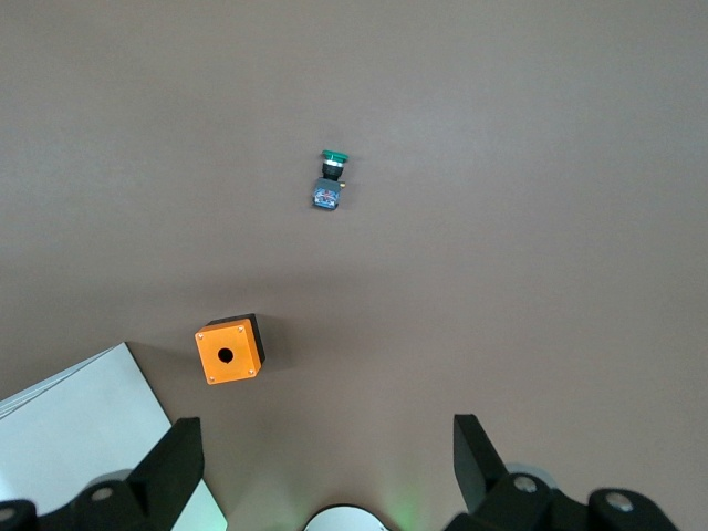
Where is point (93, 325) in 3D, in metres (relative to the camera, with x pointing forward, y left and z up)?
(0.662, 0.410, -0.091)

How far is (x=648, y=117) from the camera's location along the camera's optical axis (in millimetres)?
594

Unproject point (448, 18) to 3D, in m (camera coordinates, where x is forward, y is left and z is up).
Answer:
(0.577, -0.125, 0.338)

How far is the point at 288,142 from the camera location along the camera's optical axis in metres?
0.610

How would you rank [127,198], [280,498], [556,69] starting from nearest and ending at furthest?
[556,69]
[127,198]
[280,498]

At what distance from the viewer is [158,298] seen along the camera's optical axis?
2.141 ft

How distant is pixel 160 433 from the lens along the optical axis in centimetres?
64.5

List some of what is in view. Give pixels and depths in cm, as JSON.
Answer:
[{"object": "cabinet", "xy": [79, 433], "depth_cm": 49.9}]

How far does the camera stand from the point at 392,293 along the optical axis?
25.38 inches

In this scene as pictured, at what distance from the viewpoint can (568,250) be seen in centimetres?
62.8

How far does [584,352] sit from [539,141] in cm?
32.7

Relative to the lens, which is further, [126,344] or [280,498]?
[280,498]

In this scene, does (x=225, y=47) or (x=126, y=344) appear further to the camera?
(x=126, y=344)

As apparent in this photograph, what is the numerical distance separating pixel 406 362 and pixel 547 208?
0.309m

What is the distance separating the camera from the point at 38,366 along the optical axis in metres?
0.674

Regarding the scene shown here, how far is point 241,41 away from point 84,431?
1.781ft

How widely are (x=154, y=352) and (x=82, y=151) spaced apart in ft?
1.042

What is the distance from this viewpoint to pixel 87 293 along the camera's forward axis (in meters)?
0.653
